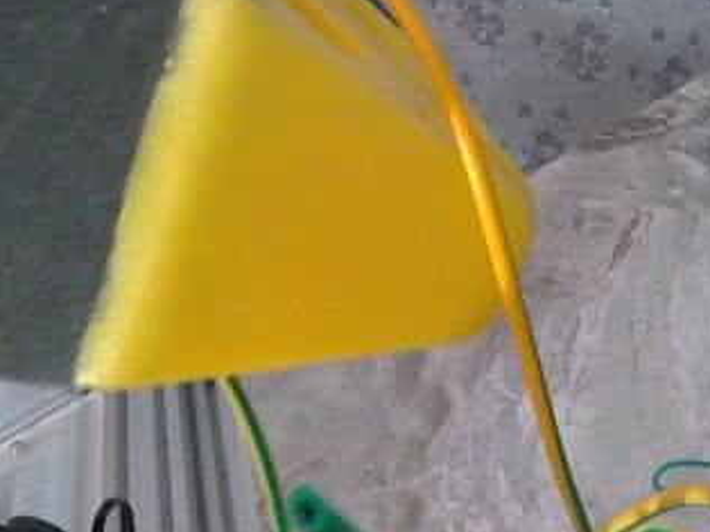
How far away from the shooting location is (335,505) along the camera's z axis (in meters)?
0.47

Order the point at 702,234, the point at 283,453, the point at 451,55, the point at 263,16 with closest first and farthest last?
the point at 263,16 < the point at 702,234 < the point at 283,453 < the point at 451,55

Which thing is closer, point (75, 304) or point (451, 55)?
point (75, 304)

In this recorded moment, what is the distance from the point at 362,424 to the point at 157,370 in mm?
439

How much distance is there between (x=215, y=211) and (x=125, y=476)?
0.54m

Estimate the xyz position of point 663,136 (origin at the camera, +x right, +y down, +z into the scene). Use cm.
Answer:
(20.4, -8.5, 56.6)

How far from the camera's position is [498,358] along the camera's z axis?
491 mm

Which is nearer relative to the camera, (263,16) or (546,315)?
(263,16)

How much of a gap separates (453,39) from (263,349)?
1.852ft

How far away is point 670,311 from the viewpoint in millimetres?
455

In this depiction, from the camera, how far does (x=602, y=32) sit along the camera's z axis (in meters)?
0.63

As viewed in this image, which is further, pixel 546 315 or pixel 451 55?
pixel 451 55

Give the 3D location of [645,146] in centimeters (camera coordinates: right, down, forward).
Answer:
(19.2, -7.9, 56.7)

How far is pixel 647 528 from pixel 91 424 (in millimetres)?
411

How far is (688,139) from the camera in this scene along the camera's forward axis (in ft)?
1.81

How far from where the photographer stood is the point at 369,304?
80 millimetres

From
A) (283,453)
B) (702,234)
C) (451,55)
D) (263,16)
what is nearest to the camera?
(263,16)

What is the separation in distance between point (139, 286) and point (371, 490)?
412 mm

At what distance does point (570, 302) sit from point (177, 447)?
0.27 meters

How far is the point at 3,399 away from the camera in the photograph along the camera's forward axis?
2.241ft

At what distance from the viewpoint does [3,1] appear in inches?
2.71

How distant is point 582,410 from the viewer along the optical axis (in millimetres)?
435

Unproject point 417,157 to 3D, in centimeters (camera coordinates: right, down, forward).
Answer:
(0.5, -0.9, 7.5)
